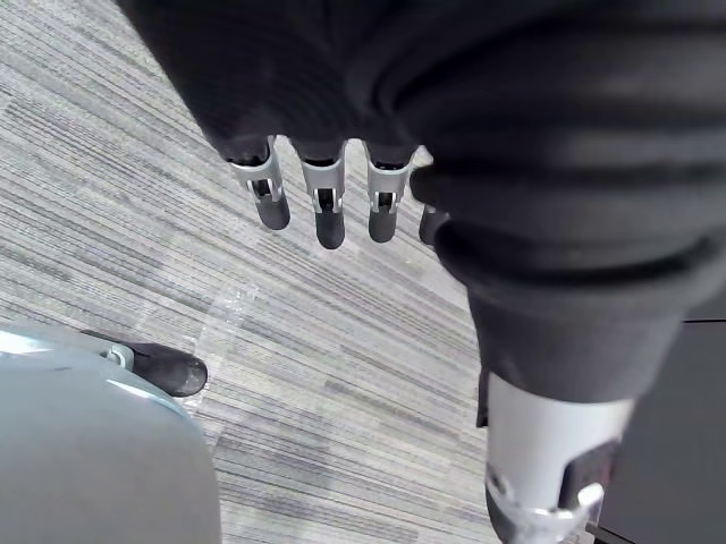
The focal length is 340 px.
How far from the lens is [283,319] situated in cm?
57.2

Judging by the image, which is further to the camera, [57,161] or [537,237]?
[57,161]

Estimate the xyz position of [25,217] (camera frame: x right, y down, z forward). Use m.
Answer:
(-0.447, -0.085, 0.434)

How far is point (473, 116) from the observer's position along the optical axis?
0.048 meters

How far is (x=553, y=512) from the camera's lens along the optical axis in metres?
0.068

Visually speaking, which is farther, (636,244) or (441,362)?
(441,362)

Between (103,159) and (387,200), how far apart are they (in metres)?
0.512

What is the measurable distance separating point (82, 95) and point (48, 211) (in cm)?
16.9

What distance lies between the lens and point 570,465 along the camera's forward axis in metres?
0.063

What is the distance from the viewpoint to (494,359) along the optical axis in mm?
63

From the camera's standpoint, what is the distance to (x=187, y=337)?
0.510 meters

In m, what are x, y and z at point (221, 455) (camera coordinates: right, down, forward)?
(-0.230, 0.260, 0.518)

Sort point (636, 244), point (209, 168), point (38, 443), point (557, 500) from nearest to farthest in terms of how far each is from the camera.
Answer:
point (636, 244), point (557, 500), point (38, 443), point (209, 168)

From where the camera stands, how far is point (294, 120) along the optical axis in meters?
0.079

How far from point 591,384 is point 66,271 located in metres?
0.592

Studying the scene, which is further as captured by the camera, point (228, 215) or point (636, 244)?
point (228, 215)

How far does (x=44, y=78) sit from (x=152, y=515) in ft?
1.947

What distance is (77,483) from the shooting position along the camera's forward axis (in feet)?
0.439

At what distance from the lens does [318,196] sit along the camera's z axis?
161 millimetres

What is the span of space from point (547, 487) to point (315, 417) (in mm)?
570

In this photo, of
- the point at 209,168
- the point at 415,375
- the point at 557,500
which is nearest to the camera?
the point at 557,500

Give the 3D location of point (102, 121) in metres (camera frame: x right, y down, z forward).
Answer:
(-0.381, -0.228, 0.478)
